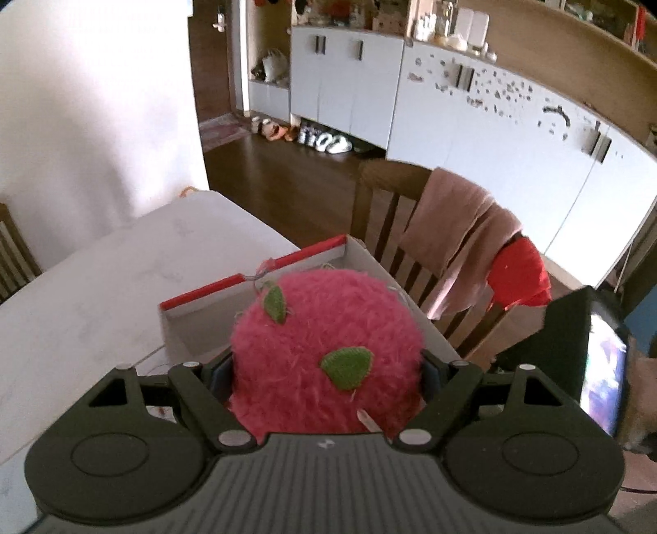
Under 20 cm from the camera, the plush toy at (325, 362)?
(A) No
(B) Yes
B
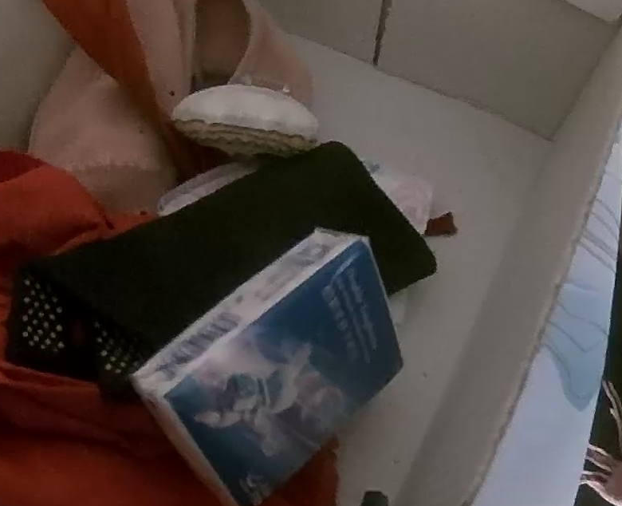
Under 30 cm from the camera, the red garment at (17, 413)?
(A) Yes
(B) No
A
